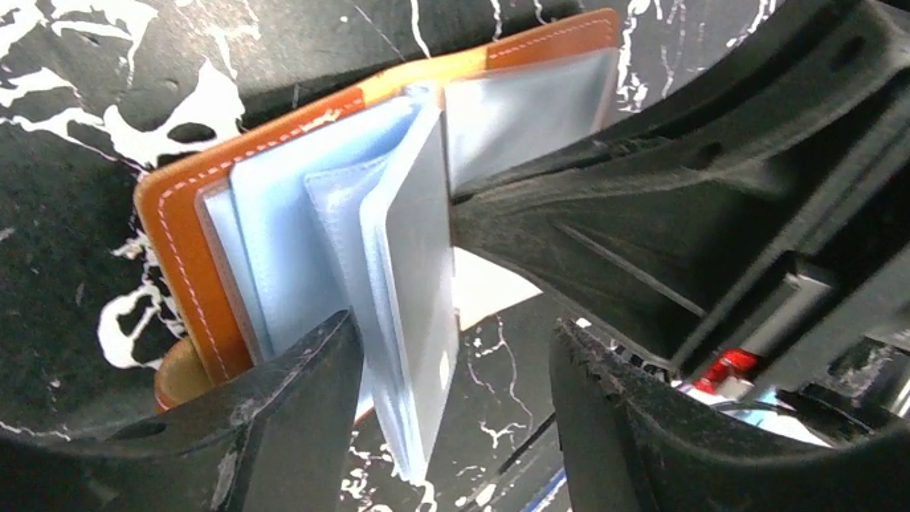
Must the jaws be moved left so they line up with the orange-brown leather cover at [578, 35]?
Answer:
no
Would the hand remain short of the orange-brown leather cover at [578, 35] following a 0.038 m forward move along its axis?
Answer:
yes
